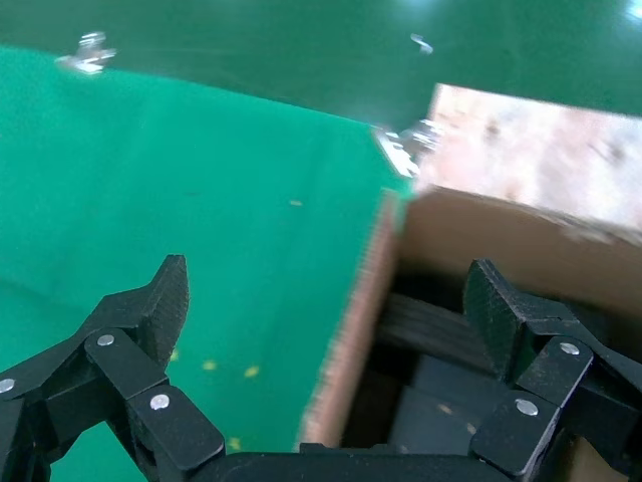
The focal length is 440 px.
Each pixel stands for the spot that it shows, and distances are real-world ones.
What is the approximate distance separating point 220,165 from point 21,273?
33.3 centimetres

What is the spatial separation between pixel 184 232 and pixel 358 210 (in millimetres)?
225

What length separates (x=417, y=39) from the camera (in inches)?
22.58

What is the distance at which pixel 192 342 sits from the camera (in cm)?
53.2

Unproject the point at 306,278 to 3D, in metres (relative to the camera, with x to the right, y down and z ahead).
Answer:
(-0.018, 0.045, 0.523)

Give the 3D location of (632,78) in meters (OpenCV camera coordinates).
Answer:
(0.353, -0.184, 0.511)

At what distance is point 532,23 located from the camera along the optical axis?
1.809 feet

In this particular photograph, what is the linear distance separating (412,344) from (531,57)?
1.232 ft

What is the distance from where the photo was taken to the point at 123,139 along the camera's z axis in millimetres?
612

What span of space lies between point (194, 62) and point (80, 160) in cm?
22.1

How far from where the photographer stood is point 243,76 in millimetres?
616

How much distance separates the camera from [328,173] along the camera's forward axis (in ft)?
1.791

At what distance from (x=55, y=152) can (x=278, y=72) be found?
0.354m

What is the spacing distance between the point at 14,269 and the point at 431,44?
65.4cm

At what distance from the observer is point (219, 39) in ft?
2.115

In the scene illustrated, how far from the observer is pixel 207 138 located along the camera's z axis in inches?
22.90

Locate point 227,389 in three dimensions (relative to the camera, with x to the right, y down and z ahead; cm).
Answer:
(-11.2, 17.7, 51.5)

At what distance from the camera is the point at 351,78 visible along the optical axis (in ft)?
1.898
